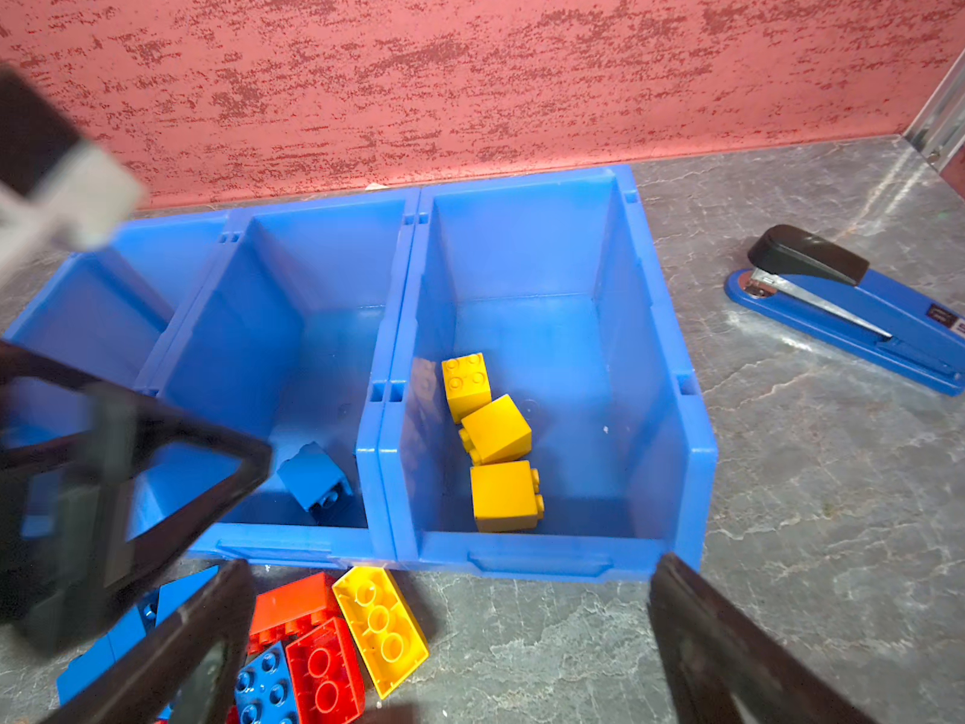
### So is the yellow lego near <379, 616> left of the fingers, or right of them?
left

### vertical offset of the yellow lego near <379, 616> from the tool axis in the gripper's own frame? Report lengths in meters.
down 0.152 m

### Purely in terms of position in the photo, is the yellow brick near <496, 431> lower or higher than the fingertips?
higher

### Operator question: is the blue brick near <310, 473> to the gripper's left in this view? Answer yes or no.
yes

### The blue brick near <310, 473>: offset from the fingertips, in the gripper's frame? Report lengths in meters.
left 0.096 m / down 0.107 m / forward 0.155 m

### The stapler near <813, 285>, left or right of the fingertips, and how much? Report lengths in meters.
right 0.266 m

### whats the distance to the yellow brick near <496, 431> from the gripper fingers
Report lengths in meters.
0.185 m

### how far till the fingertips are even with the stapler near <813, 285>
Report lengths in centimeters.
22.6 cm

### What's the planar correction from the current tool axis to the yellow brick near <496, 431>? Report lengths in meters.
right 0.032 m / down 0.079 m

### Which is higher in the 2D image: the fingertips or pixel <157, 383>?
pixel <157, 383>

